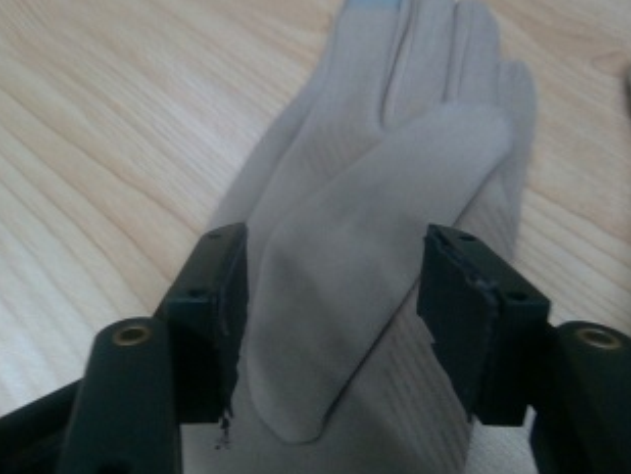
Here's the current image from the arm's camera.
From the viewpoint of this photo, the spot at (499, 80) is 0.16 metres away.
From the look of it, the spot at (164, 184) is 0.14 metres from the camera.
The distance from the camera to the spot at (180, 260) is 0.13 metres.
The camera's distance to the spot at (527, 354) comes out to 0.07 metres.
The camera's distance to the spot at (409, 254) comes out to 0.11 metres.
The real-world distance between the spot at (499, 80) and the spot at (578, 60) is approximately 0.04 metres.
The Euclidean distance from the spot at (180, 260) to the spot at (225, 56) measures 0.08 metres.
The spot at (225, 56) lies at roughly 0.16 metres from the camera.
